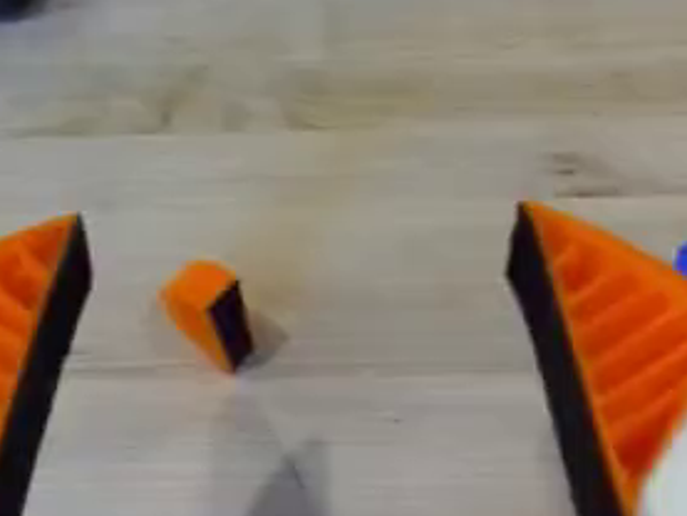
depth reading for the spot at (405,6): 0.523 metres.
the spot at (388,425) depth estimate: 0.428 metres.
dist the spot at (162,254) to the spot at (589,60): 0.258 metres.
viewer distance to the spot at (155,338): 0.443 metres.
